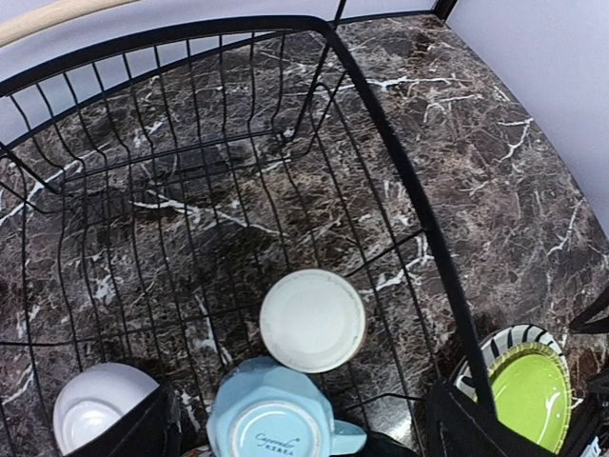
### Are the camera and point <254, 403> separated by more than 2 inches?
yes

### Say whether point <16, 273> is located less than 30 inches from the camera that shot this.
yes

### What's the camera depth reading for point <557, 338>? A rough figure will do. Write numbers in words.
thirteen inches

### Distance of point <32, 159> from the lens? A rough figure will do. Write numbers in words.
twelve inches

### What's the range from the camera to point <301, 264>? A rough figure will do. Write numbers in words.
thirteen inches

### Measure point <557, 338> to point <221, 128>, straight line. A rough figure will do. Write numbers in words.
twenty inches

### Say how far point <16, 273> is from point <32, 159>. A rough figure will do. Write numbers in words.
six inches

